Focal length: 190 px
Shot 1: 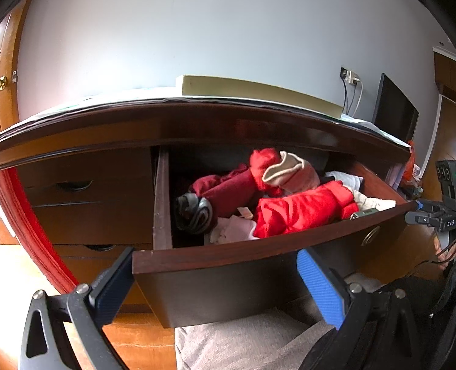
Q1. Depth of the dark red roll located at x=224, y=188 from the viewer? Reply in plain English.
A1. The dark red roll located at x=224, y=188 has a depth from the camera of 20.6 centimetres.

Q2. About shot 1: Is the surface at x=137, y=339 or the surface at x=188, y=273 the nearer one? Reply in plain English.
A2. Comparing the surface at x=137, y=339 with the surface at x=188, y=273, the nearer to the camera is the surface at x=188, y=273.

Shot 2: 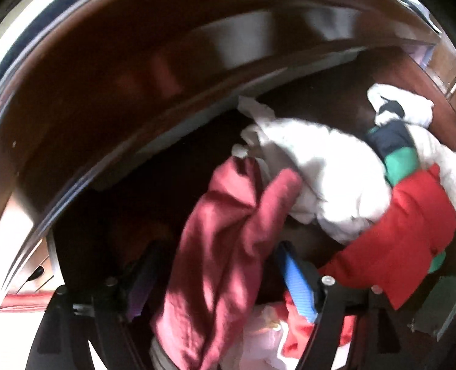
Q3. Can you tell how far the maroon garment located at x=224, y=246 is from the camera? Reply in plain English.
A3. The distance between the lens and the maroon garment located at x=224, y=246 is 9.6 centimetres.

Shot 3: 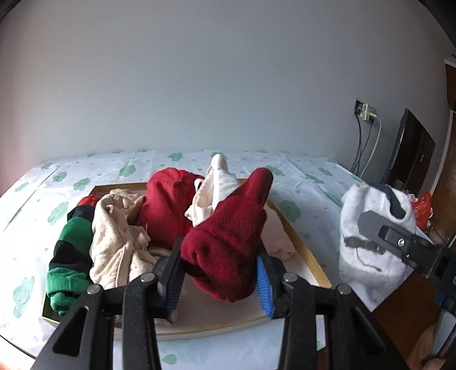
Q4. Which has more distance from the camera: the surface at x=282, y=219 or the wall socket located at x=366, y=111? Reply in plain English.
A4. When the wall socket located at x=366, y=111 and the surface at x=282, y=219 are compared by camera distance, the farther is the wall socket located at x=366, y=111.

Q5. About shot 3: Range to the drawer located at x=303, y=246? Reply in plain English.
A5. The drawer located at x=303, y=246 appears at a camera distance of 21.4 centimetres.

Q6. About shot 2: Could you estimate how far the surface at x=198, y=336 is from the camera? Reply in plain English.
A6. The camera is separated from the surface at x=198, y=336 by 7.1 centimetres.

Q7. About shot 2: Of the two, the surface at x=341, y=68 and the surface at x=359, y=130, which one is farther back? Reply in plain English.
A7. Of the surface at x=341, y=68 and the surface at x=359, y=130, the more distant from the viewpoint is the surface at x=341, y=68.

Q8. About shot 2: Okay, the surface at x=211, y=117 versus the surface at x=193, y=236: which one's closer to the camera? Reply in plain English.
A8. For the surface at x=211, y=117 versus the surface at x=193, y=236, closer to the camera is the surface at x=193, y=236.

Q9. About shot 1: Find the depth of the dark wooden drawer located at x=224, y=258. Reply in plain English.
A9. Looking through the camera, the dark wooden drawer located at x=224, y=258 is about 9.3 centimetres away.

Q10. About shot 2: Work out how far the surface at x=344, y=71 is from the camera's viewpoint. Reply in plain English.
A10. Seen from the camera, the surface at x=344, y=71 lies at a depth of 18.8 centimetres.

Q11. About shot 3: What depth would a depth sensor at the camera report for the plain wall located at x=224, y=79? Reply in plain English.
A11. The depth of the plain wall located at x=224, y=79 is 49.6 centimetres.

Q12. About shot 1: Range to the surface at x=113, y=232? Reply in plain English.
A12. The distance from the camera to the surface at x=113, y=232 comes out to 33.4 centimetres.

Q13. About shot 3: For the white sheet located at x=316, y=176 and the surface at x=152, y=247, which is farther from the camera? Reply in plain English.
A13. In terms of distance to the camera, between the white sheet located at x=316, y=176 and the surface at x=152, y=247 the larger belongs to the white sheet located at x=316, y=176.

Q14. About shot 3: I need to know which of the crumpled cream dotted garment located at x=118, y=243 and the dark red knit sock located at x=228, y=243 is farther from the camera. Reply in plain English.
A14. Of the crumpled cream dotted garment located at x=118, y=243 and the dark red knit sock located at x=228, y=243, the more distant from the viewpoint is the crumpled cream dotted garment.

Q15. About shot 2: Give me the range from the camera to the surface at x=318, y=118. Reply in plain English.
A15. From the lens, the surface at x=318, y=118 is about 17.5 centimetres away.

